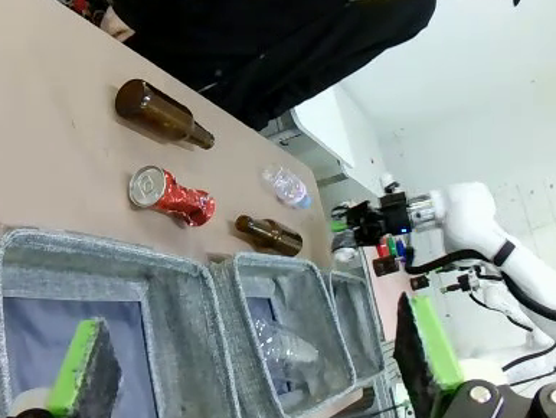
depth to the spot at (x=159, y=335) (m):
0.563
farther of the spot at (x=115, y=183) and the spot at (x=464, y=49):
spot at (x=464, y=49)
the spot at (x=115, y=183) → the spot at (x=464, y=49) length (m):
3.101
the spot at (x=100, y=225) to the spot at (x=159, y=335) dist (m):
0.139
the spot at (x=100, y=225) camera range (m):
0.544
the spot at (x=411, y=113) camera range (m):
3.644
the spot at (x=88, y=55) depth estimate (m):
0.604
